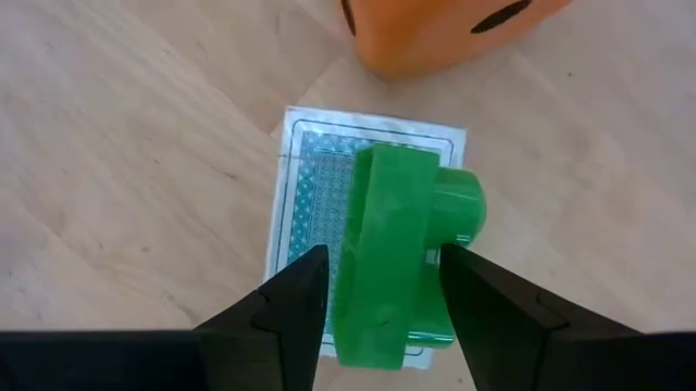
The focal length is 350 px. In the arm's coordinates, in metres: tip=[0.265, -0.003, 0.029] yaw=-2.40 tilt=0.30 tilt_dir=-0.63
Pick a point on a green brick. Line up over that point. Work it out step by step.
Green brick: at (397, 255)
Where the gripper would land: (384, 255)
Offset right in the image: about 0.003 m
Offset up in the image: about 0.002 m
Image right, in the arm's axes = (cos(yaw), sin(yaw)) = (cos(-2.40), sin(-2.40)) = (-0.737, -0.675)
Image up, in the arm's axes = (-sin(yaw), cos(yaw)) = (0.675, -0.737)
Move = offset right * image right + offset up * image up = 0.003 * (-0.737, -0.675) + 0.002 * (0.675, -0.737) = (-0.001, -0.003) m
Target = tip + move = (0.265, -0.003) + (-0.001, -0.003) = (0.264, -0.006) m
Distance to move = sqrt((-0.001)^2 + (-0.003)^2) = 0.003 m
Lined up before moving (within 0.02 m)? 0.003 < 0.02, so yes
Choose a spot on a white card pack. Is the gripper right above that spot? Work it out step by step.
White card pack: at (310, 173)
Where the gripper would land: (384, 255)
Offset right in the image: about -0.025 m
Offset up in the image: about 0.026 m
Image right, in the arm's axes = (cos(yaw), sin(yaw)) = (cos(-2.40), sin(-2.40)) = (-0.737, -0.675)
Image up, in the arm's axes = (-sin(yaw), cos(yaw)) = (0.675, -0.737)
Move = offset right * image right + offset up * image up = -0.025 * (-0.737, -0.675) + 0.026 * (0.675, -0.737) = (0.036, -0.002) m
Target = tip + move = (0.265, -0.003) + (0.036, -0.002) = (0.301, -0.005) m
Distance to move = sqrt(0.036^2 + (-0.002)^2) = 0.036 m
Lined up (within 0.02 m)? 0.036 >= 0.02, so no
